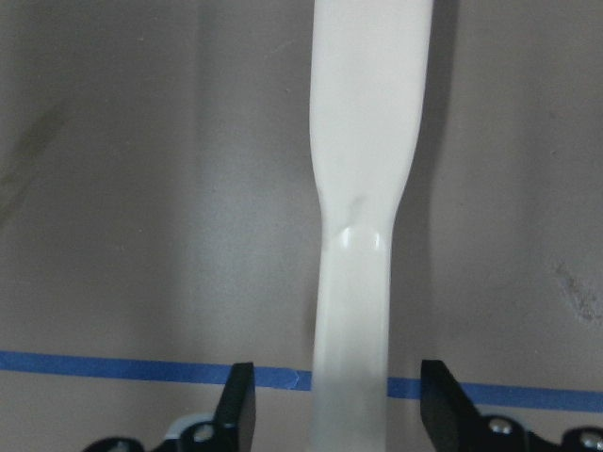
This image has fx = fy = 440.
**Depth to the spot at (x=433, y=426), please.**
about 14cm

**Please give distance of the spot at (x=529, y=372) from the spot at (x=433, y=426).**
about 9cm

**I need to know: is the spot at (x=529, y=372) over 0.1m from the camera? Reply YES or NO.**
YES

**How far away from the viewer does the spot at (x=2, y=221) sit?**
about 21cm

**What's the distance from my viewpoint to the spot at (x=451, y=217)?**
about 20cm

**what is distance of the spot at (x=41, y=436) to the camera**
about 22cm

